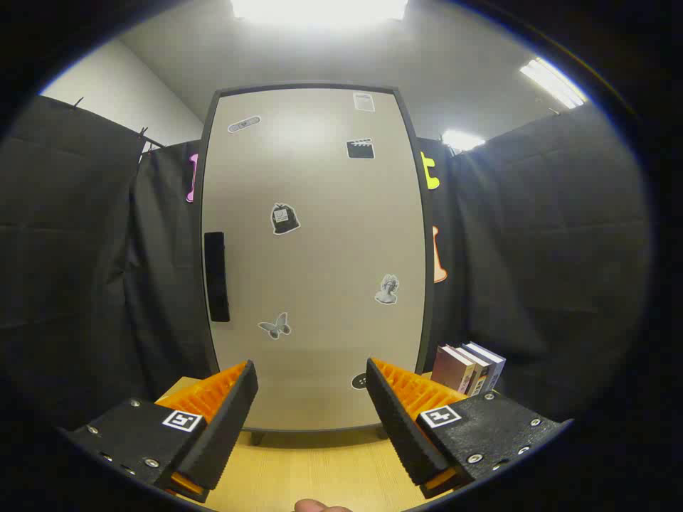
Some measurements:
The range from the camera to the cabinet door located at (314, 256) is 331 mm.
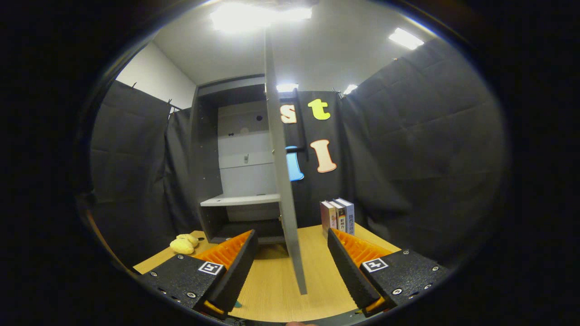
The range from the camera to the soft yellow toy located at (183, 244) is 466 mm.
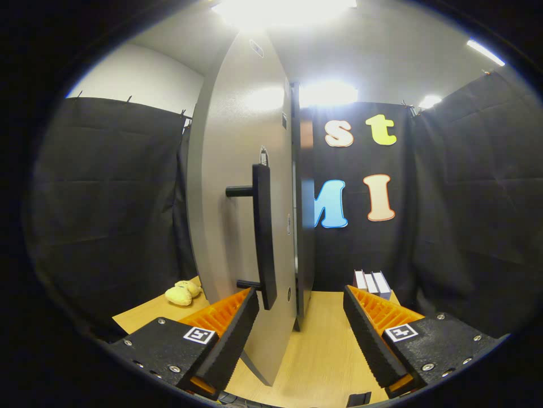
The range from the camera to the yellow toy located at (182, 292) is 675 mm.
